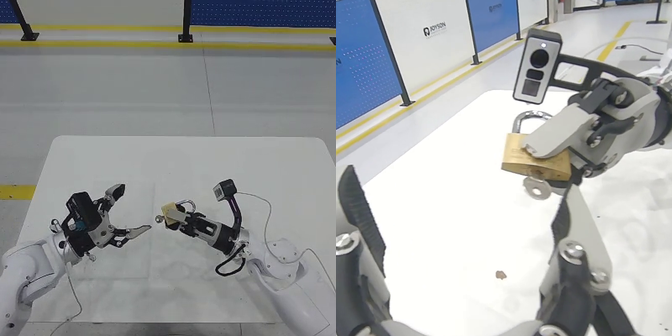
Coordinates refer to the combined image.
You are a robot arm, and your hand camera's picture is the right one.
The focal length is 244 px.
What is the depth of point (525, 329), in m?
0.06
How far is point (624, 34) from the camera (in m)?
3.23
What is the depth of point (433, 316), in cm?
27.2
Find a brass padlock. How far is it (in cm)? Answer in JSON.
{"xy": [536, 159], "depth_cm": 15.9}
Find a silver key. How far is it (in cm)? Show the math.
Pixel: (538, 187)
Edge pixels: (523, 185), (551, 193)
Size in pixels = sqrt((551 - 523)^2 + (193 - 185)^2) = 29 px
Physical size: about 1.9 cm
Depth = focal length * physical size / size in pixels = 244 * 1.9 / 29 = 16.0 cm
